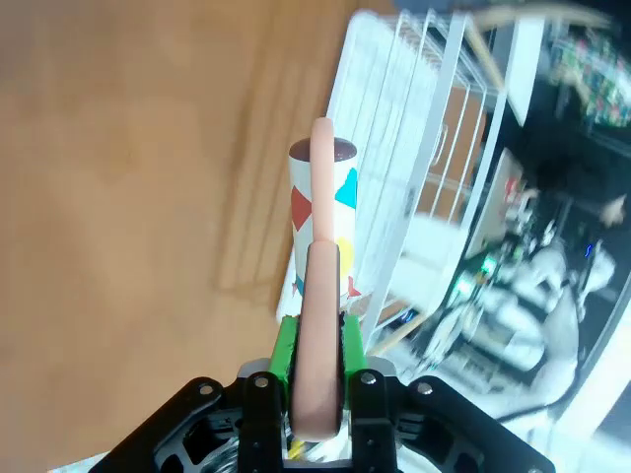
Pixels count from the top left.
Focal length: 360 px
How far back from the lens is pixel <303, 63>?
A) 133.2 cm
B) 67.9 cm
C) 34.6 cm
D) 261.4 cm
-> C
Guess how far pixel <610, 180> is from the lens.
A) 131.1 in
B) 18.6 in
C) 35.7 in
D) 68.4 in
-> A
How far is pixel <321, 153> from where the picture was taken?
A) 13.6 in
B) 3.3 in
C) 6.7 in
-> C
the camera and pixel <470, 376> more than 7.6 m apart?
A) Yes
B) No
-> B
